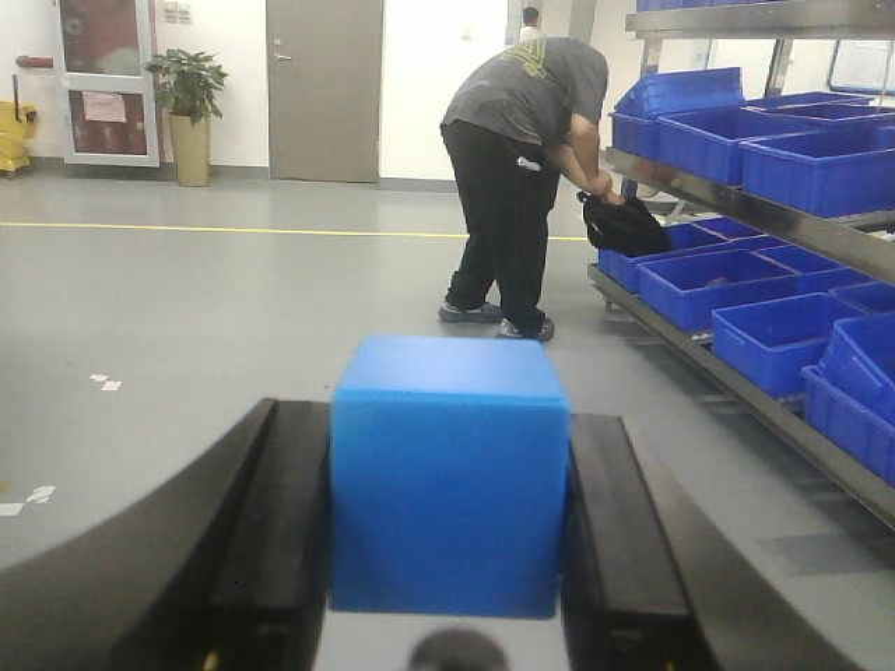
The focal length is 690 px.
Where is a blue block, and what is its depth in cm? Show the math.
Location: (452, 425)
Endpoints: (443, 614), (453, 339)
Span in the image = √((453 − 443)² + (614 − 339)²) = 275 px
Physical span ≈ 4.2 cm
Depth = focal length × physical span ÷ span in the image = 690 × 4.2 ÷ 275 = 10.5 cm
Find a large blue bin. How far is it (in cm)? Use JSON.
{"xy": [757, 327], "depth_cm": 218.9}
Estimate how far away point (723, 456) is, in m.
2.03
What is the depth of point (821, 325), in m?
2.22
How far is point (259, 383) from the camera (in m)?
2.25
